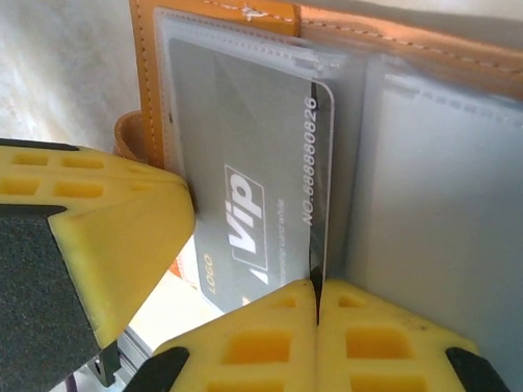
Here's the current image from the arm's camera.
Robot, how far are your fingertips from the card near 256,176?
1.3in

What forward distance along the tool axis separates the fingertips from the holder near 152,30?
1.6in

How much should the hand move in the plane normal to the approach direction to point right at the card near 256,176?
Left: 0.6in, up: 1.1in

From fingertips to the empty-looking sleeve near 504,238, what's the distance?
1.9in

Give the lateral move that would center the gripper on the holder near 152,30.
Left: 1.7in

